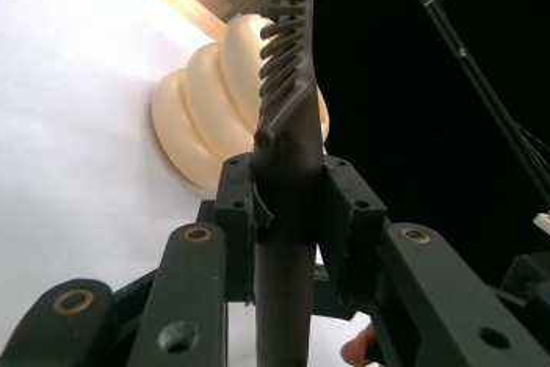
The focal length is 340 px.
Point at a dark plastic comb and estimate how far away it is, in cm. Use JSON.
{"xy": [287, 157], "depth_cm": 9.2}
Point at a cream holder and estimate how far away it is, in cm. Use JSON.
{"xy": [206, 99], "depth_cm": 21.2}
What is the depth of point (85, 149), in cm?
18.7
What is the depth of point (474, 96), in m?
1.038
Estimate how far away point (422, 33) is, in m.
1.095
